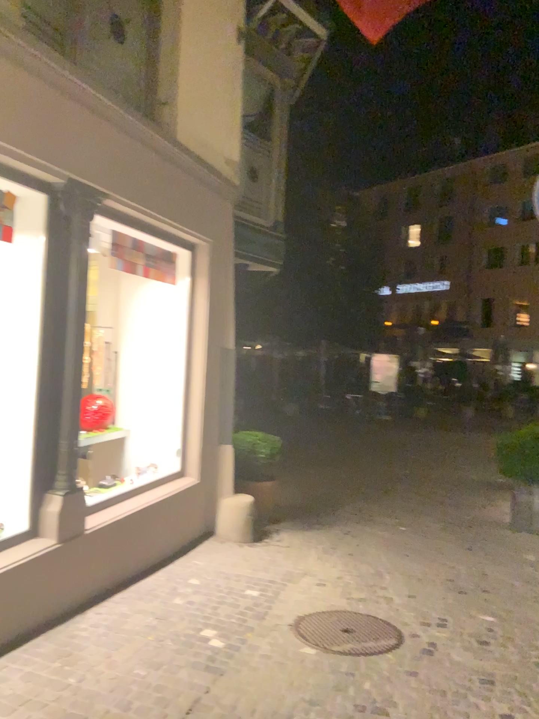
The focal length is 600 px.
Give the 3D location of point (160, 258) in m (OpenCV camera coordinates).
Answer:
(-0.90, -0.77, 4.97)

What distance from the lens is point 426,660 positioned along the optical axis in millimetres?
3539

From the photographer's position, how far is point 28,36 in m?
3.23

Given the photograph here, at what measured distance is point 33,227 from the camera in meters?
3.84

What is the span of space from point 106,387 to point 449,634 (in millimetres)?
2802

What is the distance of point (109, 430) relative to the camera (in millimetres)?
4109

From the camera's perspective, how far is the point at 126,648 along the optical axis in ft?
11.3

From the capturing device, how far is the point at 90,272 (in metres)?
3.92

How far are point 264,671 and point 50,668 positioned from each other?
1141mm

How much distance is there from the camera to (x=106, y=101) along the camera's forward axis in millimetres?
3838

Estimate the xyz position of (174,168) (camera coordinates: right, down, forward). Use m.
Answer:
(-0.74, -1.44, 4.71)

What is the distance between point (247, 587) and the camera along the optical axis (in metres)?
4.63

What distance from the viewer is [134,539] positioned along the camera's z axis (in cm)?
447

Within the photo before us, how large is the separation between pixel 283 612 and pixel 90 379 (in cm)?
209

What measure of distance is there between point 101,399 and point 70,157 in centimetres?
154

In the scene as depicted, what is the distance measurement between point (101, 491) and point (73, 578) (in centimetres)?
69

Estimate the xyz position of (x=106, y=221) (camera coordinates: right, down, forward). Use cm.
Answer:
(-111, -89, 411)
